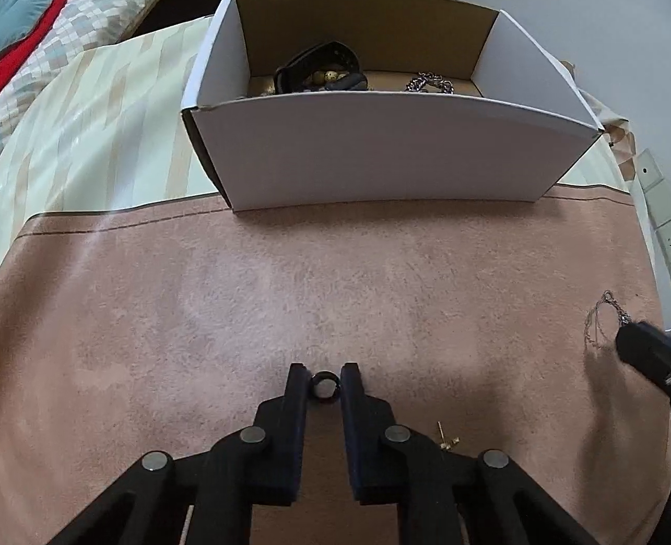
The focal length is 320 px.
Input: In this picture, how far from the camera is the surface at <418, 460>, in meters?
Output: Approximately 0.066 m.
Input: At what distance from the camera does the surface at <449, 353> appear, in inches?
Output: The depth is 5.3 in.
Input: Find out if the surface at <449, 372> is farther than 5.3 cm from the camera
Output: yes
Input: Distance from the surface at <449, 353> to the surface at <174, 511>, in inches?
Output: They're about 4.9 in apart.
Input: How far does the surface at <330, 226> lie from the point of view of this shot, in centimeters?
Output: About 15.3 cm from the camera.
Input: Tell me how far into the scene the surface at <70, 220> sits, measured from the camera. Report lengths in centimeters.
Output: 13.6 cm or so.
